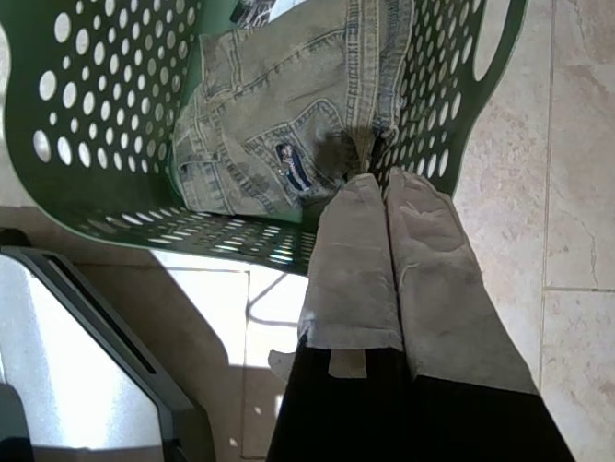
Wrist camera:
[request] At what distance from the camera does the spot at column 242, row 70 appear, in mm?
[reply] 574
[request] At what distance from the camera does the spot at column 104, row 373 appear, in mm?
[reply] 417
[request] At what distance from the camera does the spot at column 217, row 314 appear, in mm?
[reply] 658
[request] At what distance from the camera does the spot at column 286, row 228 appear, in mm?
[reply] 609
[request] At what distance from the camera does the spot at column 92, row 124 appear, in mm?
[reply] 454
